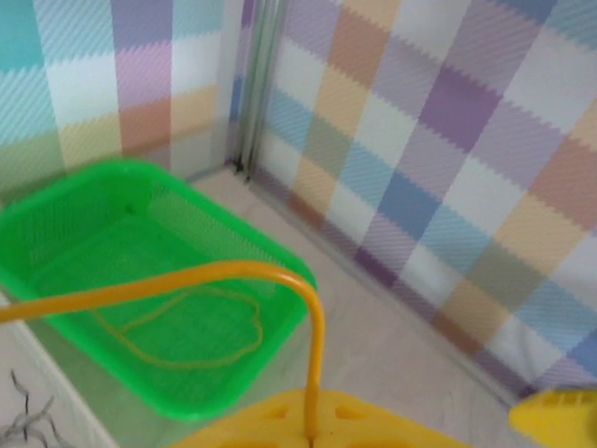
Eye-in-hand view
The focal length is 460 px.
> Of point (x=347, y=167) and point (x=501, y=254), which one is farther from the camera?
Point (x=347, y=167) is deeper.
> Range to the green basket @ (x=234, y=225)?
64.6 cm.
> Camera distance of point (x=186, y=388)?
Approximately 55.9 cm.
> How much farther from the viewer is point (x=180, y=199) than point (x=576, y=243)?
Depth difference is 11.1 cm.
> Please report the distance between the lens and point (x=454, y=426).
The camera is 60.5 cm from point (x=454, y=426).
> How far does the camera sit from point (x=119, y=414)?
Looks like 52.7 cm.
